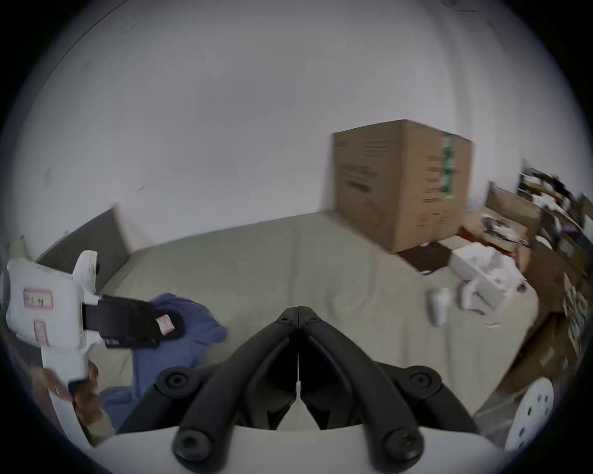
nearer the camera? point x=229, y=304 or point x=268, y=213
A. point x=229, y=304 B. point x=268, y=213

A

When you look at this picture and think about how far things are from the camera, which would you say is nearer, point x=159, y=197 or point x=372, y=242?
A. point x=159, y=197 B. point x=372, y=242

B

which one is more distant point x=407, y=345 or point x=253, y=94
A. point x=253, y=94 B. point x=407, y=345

A

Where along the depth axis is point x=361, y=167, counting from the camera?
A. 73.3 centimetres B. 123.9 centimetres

A

